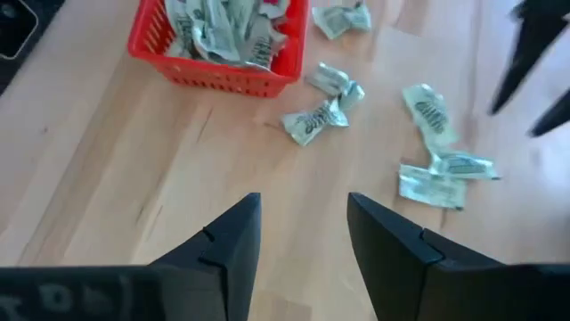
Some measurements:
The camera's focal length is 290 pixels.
If the photo were rotated 360 degrees, which side would the pale green packet seen at (424, 101) end up on, right or left? -> right
Nudging the small pale packet seen at (454, 164) sideways with fingers on its right side in the camera's view: away from the gripper or toward the gripper? -> toward the gripper
